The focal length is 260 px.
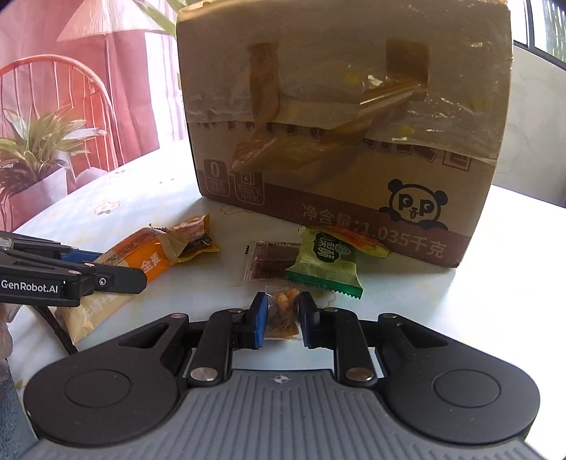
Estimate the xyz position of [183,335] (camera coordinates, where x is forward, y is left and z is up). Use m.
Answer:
(0.080, 0.033, -0.034)

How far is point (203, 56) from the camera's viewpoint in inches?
7.93

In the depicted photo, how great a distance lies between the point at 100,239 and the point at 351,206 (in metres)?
0.271

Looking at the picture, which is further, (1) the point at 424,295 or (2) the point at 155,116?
(2) the point at 155,116

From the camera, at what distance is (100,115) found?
1.387 feet

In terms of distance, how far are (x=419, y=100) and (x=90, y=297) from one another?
0.254 metres

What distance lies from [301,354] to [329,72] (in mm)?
184

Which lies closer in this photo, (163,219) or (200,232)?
(200,232)

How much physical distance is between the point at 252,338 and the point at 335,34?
0.184 meters

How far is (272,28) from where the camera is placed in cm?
15.5

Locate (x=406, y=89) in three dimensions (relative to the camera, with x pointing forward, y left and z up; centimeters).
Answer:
(12.1, -7.1, 8.2)

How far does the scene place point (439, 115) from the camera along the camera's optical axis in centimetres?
13.4

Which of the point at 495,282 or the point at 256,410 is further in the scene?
the point at 495,282

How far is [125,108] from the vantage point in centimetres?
47.2

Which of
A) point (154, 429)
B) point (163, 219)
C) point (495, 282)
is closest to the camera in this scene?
point (154, 429)

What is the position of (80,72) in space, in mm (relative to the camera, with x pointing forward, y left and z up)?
(338, 402, 325)

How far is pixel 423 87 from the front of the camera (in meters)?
0.131

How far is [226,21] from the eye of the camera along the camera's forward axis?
0.545ft

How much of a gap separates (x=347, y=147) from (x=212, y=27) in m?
0.162

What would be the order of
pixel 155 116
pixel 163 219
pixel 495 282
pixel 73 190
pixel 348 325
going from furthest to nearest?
1. pixel 155 116
2. pixel 73 190
3. pixel 163 219
4. pixel 495 282
5. pixel 348 325

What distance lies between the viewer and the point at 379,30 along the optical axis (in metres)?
0.122

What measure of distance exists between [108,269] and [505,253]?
13.39 inches

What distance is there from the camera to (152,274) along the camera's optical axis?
0.194 metres
